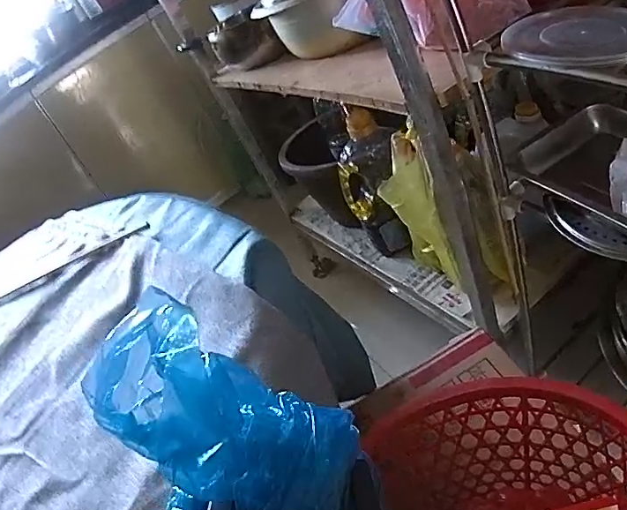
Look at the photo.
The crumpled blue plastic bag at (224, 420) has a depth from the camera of 9.9 centimeters.
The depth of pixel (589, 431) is 29.0 centimeters.
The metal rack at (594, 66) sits 39.8 centimeters from the camera.
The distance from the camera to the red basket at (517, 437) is 33.0 centimeters.
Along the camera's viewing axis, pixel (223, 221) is 50.9 centimeters out.
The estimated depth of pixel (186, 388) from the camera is 9.9 centimeters.
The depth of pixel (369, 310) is 117.4 centimeters.
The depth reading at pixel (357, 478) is 10.1 centimeters.
